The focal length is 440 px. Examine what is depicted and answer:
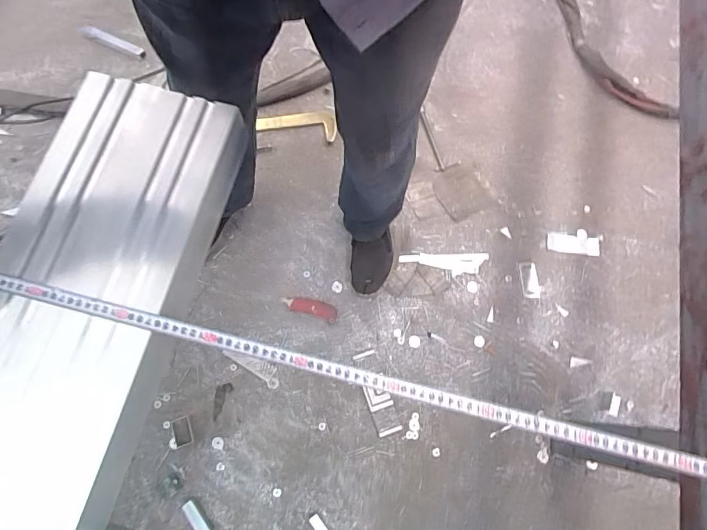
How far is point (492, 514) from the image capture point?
1024 mm

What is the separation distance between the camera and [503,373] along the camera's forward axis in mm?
1103

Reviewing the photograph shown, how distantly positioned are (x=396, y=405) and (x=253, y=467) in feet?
1.21

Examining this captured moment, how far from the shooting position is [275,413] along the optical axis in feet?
3.47

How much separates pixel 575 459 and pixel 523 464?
0.13 m

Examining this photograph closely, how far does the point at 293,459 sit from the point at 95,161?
798mm

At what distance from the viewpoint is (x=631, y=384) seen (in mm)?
1116

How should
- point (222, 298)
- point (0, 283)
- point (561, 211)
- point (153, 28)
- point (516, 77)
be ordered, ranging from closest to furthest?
1. point (0, 283)
2. point (153, 28)
3. point (222, 298)
4. point (561, 211)
5. point (516, 77)

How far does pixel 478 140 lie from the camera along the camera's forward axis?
1304 millimetres

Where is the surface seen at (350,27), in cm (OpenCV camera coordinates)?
(-0.4, -26.2, 47.9)

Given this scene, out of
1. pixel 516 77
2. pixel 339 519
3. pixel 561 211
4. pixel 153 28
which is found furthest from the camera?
pixel 516 77

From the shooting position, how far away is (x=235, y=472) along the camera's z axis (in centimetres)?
101.9

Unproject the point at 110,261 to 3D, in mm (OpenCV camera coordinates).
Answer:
(-273, -4, 490)

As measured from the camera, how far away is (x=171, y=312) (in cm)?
47.9

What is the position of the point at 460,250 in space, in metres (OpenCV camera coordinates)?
(0.293, -0.039, 1.195)

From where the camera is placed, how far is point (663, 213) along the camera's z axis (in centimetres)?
122.4

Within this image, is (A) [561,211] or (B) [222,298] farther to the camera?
(A) [561,211]

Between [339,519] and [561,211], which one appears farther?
[561,211]

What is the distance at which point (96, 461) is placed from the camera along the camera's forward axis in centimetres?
42.9

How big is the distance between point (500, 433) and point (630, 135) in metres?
0.97

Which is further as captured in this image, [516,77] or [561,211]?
[516,77]

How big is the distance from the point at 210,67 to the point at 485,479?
1.04 m

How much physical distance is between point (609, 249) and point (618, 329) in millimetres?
221
